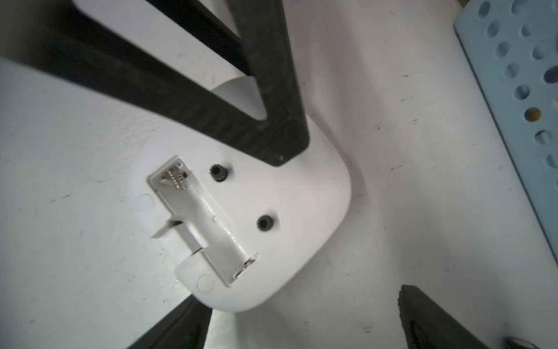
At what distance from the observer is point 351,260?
12.4 centimetres

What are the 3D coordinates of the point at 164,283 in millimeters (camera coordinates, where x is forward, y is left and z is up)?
(117, 71, -59)

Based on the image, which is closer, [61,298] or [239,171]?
[239,171]

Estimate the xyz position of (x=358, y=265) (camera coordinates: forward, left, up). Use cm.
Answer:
(12.4, -4.8, -5.2)

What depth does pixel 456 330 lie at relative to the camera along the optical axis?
0.206 feet

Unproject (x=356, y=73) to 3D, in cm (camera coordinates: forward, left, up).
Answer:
(14.8, -5.5, 7.4)

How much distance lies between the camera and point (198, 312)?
79 millimetres

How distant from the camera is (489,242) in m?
0.13

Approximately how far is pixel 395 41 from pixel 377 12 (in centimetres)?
2.7

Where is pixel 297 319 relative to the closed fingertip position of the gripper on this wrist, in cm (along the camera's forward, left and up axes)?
(2.3, -0.3, -2.8)

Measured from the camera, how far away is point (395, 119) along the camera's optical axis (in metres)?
0.14

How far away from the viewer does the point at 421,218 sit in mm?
131

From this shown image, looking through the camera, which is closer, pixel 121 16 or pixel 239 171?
pixel 239 171

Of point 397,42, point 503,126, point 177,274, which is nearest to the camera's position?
point 177,274

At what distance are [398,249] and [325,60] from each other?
0.14 meters

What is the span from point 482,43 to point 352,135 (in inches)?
4.12

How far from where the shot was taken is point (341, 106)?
0.14 metres

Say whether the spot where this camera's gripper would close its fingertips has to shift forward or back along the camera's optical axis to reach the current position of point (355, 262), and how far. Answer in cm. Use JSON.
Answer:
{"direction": "forward", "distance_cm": 3.0}

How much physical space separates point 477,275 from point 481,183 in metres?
0.06

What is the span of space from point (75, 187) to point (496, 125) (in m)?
0.29

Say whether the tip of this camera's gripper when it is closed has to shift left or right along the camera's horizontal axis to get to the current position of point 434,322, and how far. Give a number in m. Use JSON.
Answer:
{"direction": "right", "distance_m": 0.046}

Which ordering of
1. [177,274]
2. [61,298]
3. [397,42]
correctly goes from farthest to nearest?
[397,42], [61,298], [177,274]

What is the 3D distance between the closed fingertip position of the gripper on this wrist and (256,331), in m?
0.04

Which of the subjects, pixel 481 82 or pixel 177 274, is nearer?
pixel 177 274

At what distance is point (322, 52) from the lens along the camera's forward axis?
149 millimetres

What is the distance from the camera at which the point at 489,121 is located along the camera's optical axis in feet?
0.48

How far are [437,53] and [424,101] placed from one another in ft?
0.14
